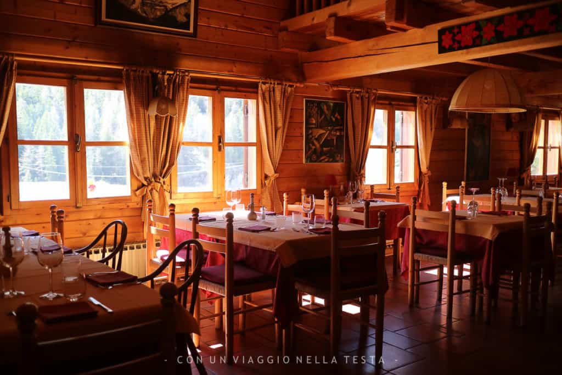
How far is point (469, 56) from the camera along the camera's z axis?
458 cm

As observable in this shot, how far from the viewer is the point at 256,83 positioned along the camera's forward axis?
6.08 metres

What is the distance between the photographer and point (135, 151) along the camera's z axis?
16.7 feet

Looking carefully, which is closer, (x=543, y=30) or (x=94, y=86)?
(x=543, y=30)

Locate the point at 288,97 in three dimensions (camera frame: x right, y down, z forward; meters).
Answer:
(0.09, -1.12, 6.27)

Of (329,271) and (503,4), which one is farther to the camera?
(503,4)

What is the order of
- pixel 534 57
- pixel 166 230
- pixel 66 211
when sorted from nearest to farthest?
pixel 166 230, pixel 66 211, pixel 534 57

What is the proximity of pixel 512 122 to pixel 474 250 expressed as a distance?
5.79 meters

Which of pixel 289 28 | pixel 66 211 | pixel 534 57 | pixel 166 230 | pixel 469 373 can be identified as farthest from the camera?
pixel 534 57

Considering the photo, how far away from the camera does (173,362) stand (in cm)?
165

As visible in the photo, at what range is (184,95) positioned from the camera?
17.6ft

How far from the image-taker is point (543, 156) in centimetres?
1035

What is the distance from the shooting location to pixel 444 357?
133 inches

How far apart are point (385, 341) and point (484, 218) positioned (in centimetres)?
146

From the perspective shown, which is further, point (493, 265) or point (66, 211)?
point (66, 211)

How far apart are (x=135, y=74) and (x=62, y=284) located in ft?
11.2

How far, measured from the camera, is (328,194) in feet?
19.5

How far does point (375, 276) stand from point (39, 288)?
6.85 ft

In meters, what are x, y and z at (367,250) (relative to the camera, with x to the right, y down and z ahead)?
(0.57, 0.41, 3.29)

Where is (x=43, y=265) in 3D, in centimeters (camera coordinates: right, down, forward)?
(-97, 32, 206)

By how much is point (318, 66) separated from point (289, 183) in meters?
1.50

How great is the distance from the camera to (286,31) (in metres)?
6.16

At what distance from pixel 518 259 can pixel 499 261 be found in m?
0.25
